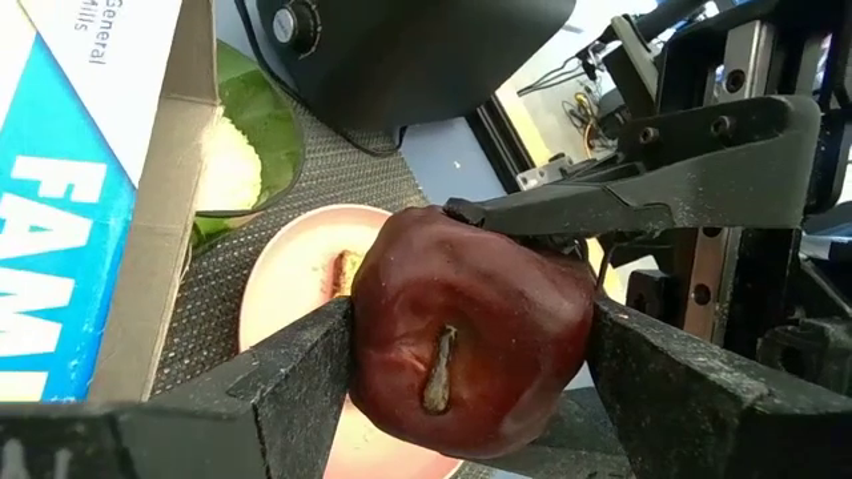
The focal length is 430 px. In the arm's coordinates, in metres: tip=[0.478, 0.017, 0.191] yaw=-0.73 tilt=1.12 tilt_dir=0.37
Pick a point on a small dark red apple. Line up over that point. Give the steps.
Small dark red apple: pixel (466, 334)
Where the gripper would land: (469, 318)
Error right in the image ≈ -0.010 m
Error up in the image ≈ -0.009 m
Image right, in the arm's axes = (cos(yaw), sin(yaw)) = (cos(-0.73), sin(-0.73)) = (0.745, -0.667)
Image up, in the arm's axes = (-sin(yaw), cos(yaw)) = (0.667, 0.745)
Move = error right × image right + error up × image up = -0.010 × (0.745, -0.667) + (-0.009) × (0.667, 0.745) = (-0.013, 0.000) m
Target = tip + move = (0.478, 0.017) + (-0.013, 0.000) = (0.465, 0.017) m
Length of the move = √((-0.013)² + 0.000²) = 0.013 m
Already lined up (within 0.02 m)? 0.013 < 0.02, so yes
